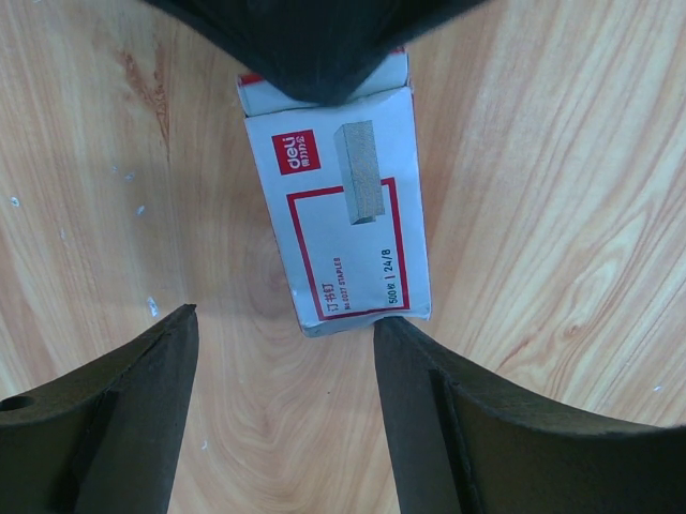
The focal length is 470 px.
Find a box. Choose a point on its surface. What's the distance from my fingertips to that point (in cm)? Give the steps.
Where the fingertips would meet: at (284, 316), depth ≈ 14.9 cm
Box: at (336, 152), depth ≈ 10.8 cm
Forward = object depth − fingertip depth = 10.8 − 14.9 = -4.1 cm
Right of the fingertips ≈ 1.2 cm
Down from the fingertips ≈ -4.3 cm
Total distance = √(forward² + right² + down²) = √((-4.1)² + 1.2² + (-4.3)²) = 6.1 cm
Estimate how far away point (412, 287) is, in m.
0.13
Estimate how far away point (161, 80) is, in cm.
11.6
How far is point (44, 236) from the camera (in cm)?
14.8
